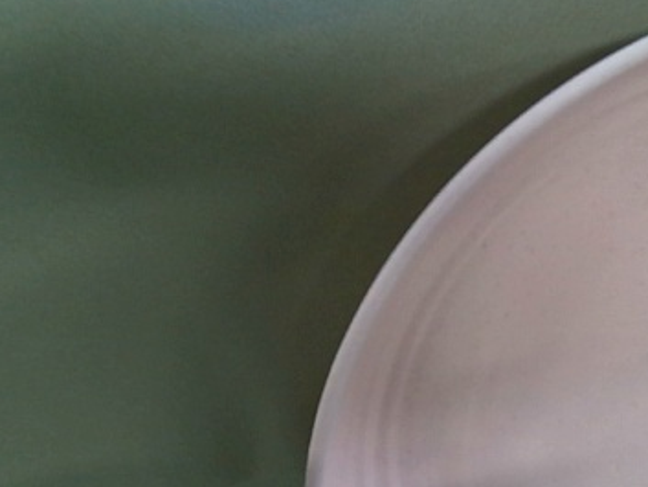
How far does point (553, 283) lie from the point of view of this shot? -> Around 14.8 cm.
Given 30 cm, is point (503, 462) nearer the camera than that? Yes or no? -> Yes.
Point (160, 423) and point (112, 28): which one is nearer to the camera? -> Point (112, 28).
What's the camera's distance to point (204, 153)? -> Around 13.8 cm.
